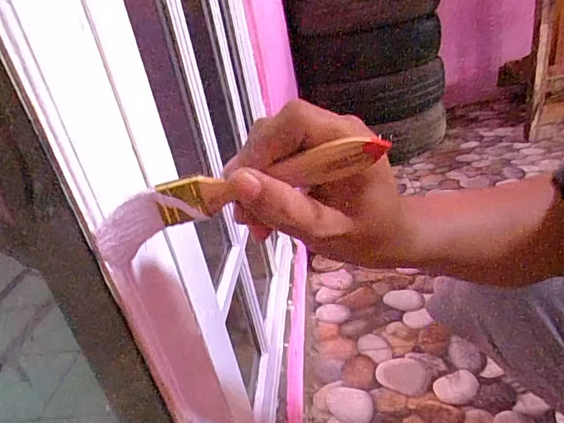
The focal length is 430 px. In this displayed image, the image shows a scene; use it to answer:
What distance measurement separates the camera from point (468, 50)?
1.97m

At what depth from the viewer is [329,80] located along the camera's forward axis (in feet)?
5.83

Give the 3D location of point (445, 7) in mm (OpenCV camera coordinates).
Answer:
(663, -832, 1783)

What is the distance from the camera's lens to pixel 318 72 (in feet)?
5.55

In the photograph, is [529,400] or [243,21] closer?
[529,400]

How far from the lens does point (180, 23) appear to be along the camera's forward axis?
485 millimetres

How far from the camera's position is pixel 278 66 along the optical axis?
1331 millimetres

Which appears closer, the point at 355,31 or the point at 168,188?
the point at 168,188

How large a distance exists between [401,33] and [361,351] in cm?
133.7

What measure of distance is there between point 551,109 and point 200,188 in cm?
193.4

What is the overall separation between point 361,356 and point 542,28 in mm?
1500

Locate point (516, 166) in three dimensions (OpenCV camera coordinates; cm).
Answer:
(85.6, -16.4, 161.2)

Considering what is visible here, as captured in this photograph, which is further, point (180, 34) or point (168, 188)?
point (180, 34)

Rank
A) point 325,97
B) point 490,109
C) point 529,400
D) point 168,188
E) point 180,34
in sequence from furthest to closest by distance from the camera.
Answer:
point 490,109
point 325,97
point 529,400
point 180,34
point 168,188

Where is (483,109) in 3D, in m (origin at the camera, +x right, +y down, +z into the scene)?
(0.966, -0.494, 2.117)

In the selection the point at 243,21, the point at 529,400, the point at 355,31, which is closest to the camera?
the point at 529,400

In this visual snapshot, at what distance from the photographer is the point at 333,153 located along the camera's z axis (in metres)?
0.21

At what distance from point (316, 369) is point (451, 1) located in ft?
5.19

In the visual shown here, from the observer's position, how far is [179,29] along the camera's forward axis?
48.4 cm

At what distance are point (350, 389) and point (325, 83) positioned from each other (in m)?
1.27

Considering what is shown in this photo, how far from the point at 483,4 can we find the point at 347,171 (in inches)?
80.19

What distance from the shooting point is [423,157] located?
69.41 inches

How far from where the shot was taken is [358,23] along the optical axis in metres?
1.62
